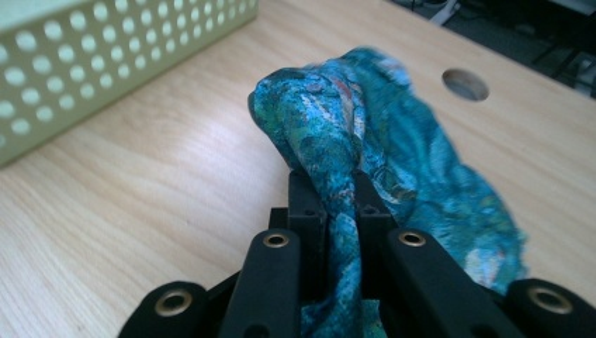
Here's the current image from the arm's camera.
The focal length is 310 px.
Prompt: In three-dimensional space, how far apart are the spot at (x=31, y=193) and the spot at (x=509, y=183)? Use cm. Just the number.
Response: 34.7

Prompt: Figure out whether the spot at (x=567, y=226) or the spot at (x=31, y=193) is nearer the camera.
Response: spot at (x=31, y=193)

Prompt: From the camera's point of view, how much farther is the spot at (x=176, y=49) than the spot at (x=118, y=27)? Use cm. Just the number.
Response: 5.7

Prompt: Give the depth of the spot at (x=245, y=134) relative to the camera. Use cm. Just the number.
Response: 24.2

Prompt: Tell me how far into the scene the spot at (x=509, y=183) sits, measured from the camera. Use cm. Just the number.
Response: 24.9

